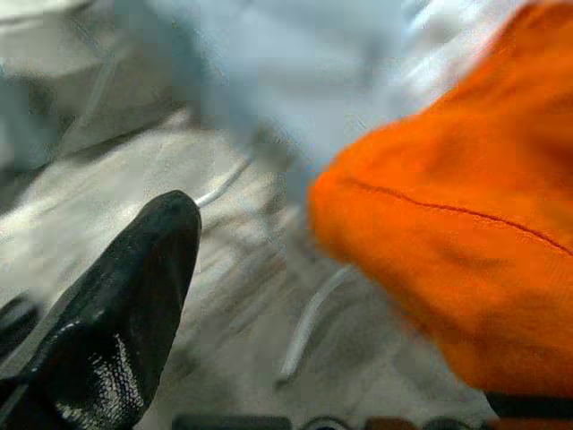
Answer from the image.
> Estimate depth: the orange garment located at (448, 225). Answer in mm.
Estimated at 75 mm.
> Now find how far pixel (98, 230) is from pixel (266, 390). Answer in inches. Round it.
About 21 in, straight-line.
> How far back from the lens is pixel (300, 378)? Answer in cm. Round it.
Its depth is about 84 cm.
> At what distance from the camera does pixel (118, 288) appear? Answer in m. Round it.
Estimated at 0.06 m.
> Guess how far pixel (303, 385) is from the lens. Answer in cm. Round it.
83 cm, roughly.
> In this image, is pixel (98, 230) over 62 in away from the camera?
No
